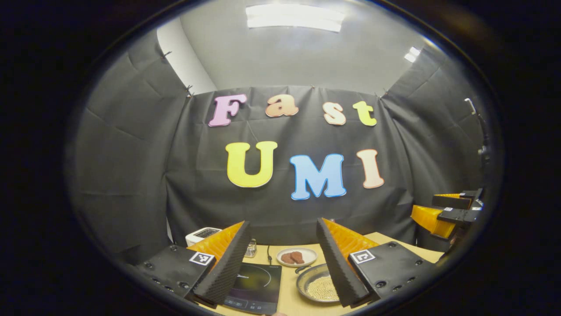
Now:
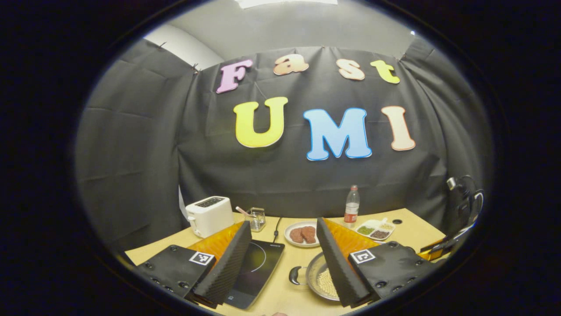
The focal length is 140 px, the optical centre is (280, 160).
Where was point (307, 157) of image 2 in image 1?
[291, 197]
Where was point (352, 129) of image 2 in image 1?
[330, 173]
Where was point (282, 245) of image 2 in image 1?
[279, 266]
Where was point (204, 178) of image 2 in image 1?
[194, 209]
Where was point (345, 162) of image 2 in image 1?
[323, 200]
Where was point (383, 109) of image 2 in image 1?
[358, 153]
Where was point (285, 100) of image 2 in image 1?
[274, 145]
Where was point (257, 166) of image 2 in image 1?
[246, 202]
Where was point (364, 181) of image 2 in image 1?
[340, 215]
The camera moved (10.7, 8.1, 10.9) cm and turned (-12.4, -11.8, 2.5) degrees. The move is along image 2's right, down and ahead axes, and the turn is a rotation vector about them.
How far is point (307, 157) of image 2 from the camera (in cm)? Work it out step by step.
Match in image 1: (291, 197)
Lens distortion: too large to triangulate
Depth ≈ 71.8 cm
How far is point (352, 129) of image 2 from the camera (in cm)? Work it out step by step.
Match in image 1: (330, 173)
Lens distortion: too large to triangulate
Depth ≈ 66.6 cm
